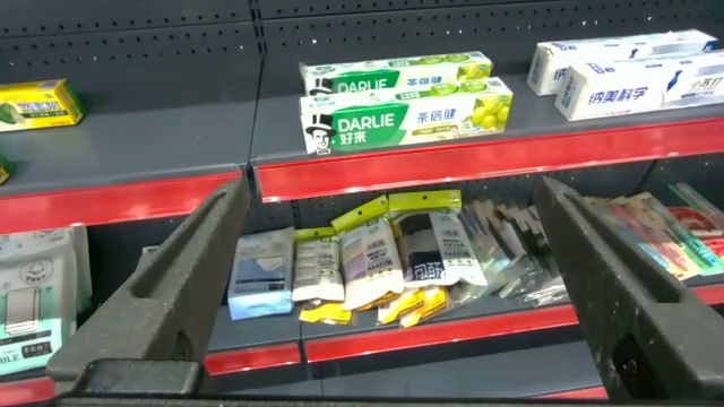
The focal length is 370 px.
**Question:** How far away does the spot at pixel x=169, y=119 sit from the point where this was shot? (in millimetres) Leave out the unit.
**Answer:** 462

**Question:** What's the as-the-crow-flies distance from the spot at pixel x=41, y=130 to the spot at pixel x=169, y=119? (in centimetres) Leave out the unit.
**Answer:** 15.8

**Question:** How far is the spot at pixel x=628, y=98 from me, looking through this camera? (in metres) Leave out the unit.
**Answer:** 0.410

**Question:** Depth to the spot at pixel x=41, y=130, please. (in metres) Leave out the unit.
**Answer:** 0.454

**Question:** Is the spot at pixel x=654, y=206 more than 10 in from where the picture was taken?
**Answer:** Yes

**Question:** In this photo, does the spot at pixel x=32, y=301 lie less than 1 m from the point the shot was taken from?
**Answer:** Yes

